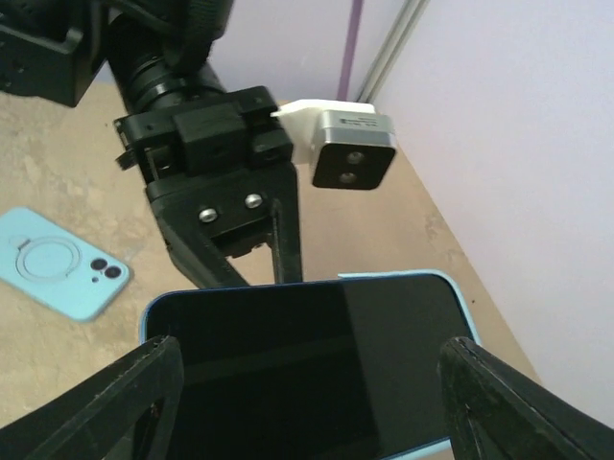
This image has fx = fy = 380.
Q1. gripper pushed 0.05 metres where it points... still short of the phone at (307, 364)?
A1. no

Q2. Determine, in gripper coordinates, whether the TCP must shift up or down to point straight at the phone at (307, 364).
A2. down

